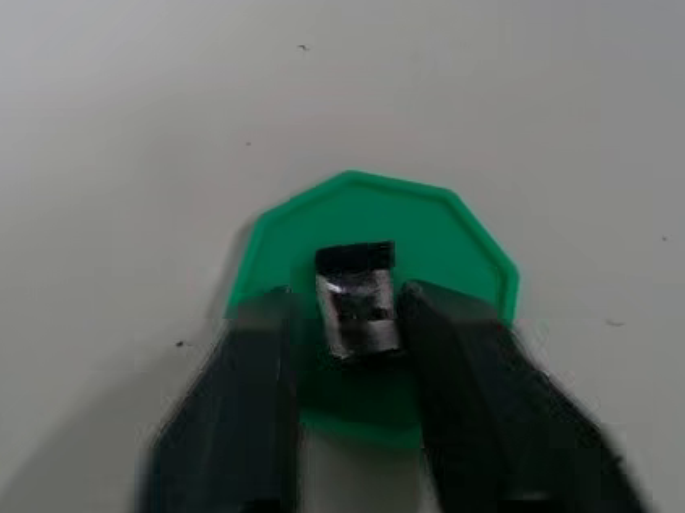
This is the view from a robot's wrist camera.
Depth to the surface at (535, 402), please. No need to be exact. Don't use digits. Seventy millimetres.
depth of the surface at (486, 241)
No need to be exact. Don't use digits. One hundred fifteen millimetres.
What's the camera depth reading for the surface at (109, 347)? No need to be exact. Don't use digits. One hundred sixteen millimetres.
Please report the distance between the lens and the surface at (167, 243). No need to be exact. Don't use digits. One hundred twenty-five millimetres.
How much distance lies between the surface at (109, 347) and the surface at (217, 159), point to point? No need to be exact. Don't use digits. Forty-five millimetres.
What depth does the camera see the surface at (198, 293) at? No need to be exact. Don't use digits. One hundred nineteen millimetres.
